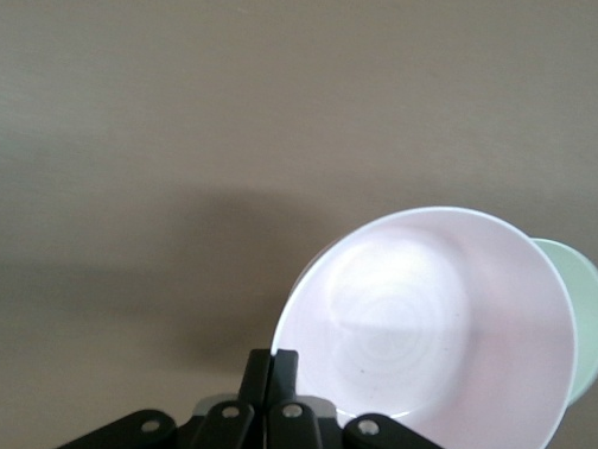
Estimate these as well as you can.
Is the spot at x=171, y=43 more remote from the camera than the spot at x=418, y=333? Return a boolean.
true
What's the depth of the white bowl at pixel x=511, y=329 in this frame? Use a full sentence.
The camera sees the white bowl at pixel x=511, y=329 at a depth of 18.9 centimetres.
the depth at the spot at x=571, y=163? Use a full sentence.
In this image, the depth of the spot at x=571, y=163 is roughly 31.1 centimetres.
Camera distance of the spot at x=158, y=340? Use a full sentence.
The camera depth at the spot at x=158, y=340 is 29.0 centimetres.
